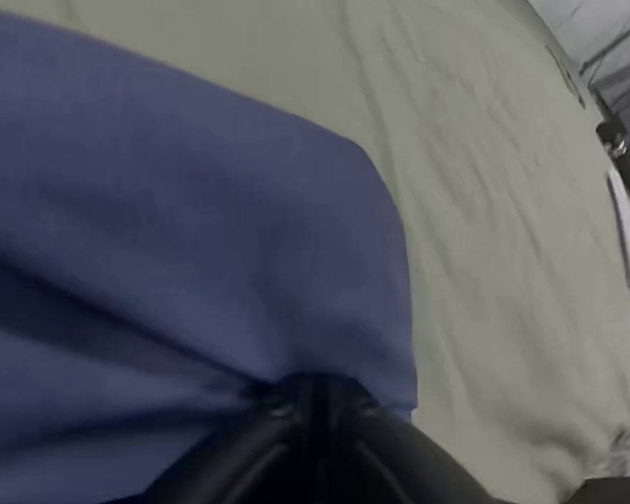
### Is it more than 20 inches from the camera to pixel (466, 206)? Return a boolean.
false

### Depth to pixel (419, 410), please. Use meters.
approximately 0.150 meters

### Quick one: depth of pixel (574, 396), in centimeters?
approximately 22.8 centimeters

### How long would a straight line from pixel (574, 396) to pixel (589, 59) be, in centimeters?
approximately 237.4 centimeters

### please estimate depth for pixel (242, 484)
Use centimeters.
approximately 7.3 centimeters

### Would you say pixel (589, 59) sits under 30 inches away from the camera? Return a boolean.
false

